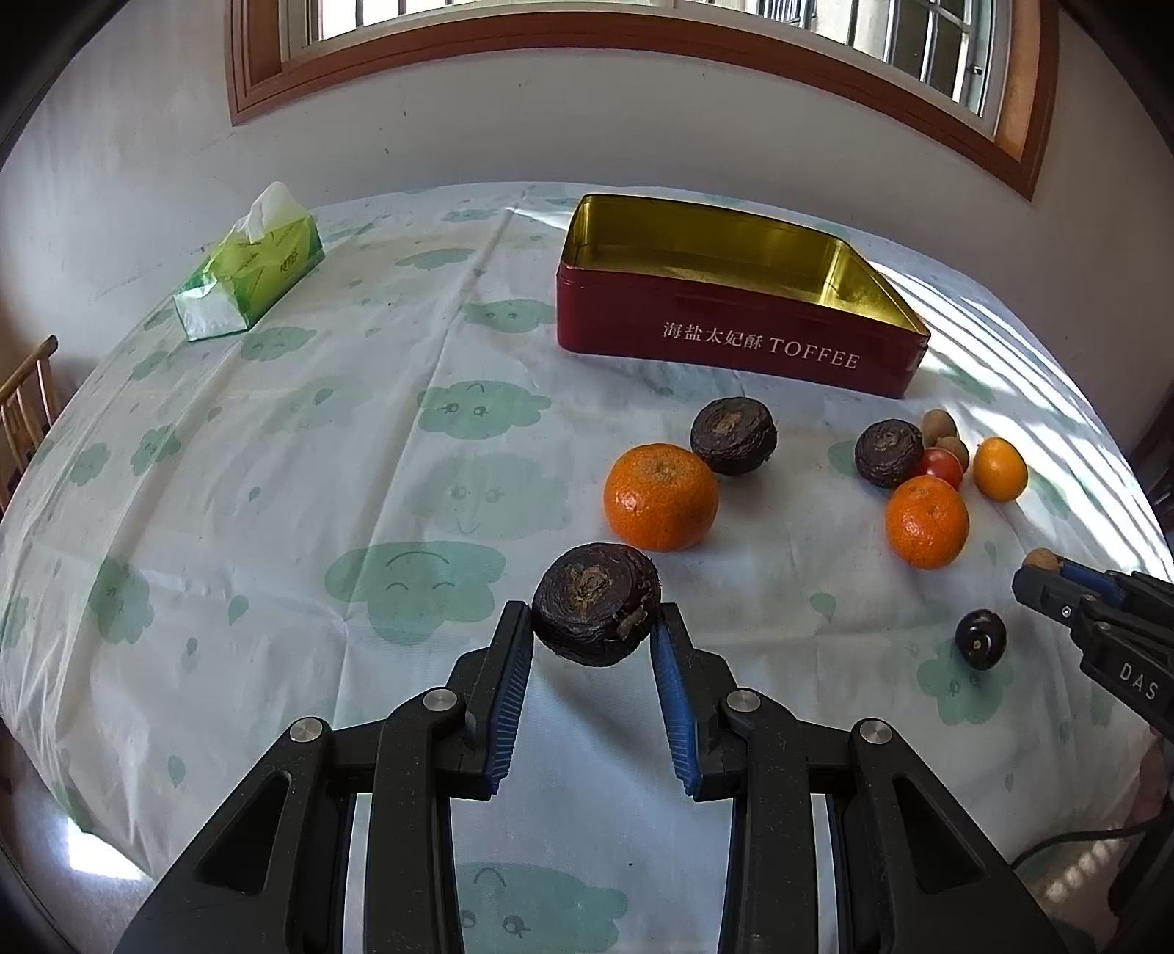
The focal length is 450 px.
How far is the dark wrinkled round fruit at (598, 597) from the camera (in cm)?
12.0
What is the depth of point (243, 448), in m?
0.195
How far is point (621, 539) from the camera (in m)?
0.172
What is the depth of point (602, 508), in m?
0.181
